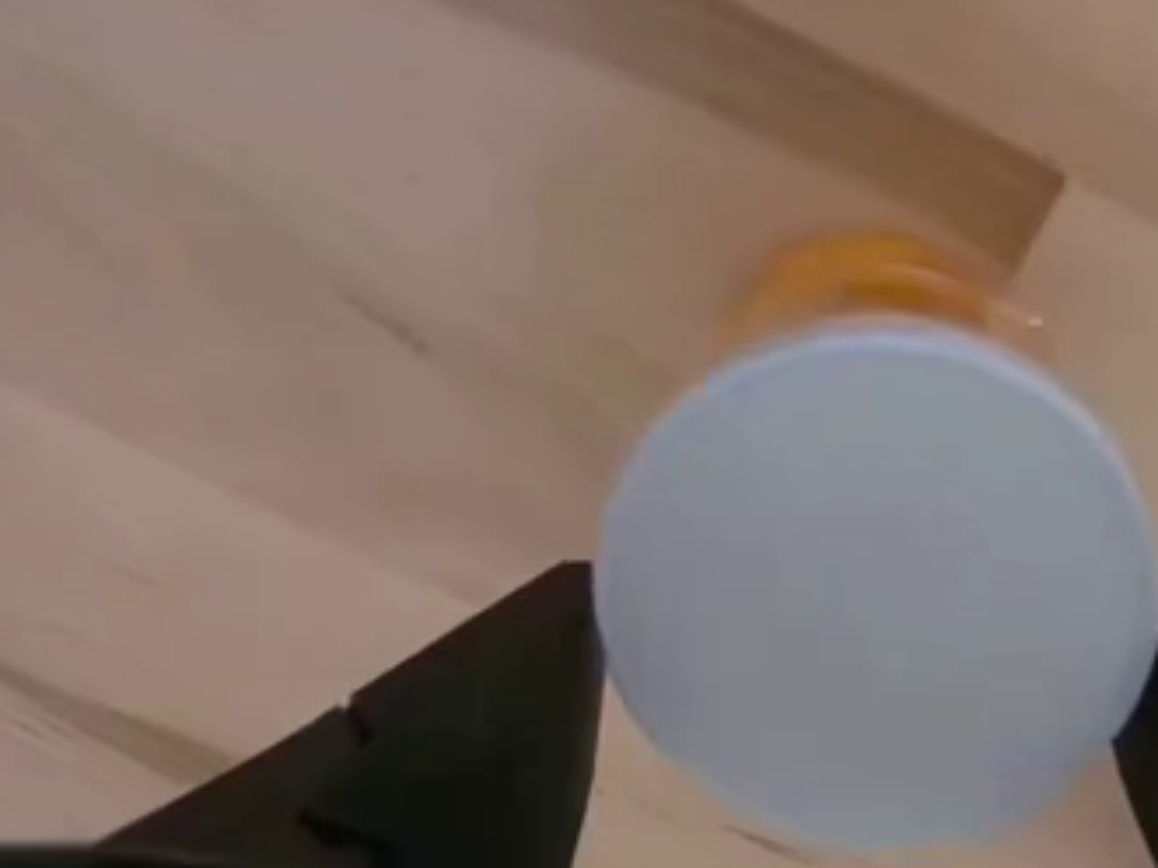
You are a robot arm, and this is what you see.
- What depth would a depth sensor at the camera report for the white cap?
A) 2.1 centimeters
B) 8.9 centimeters
C) 4.4 centimeters
- B)
- How wide is the white cap, so I know how far to open the claw?
A) 6.4 centimeters
B) 4.4 centimeters
C) 2.9 centimeters
- B)
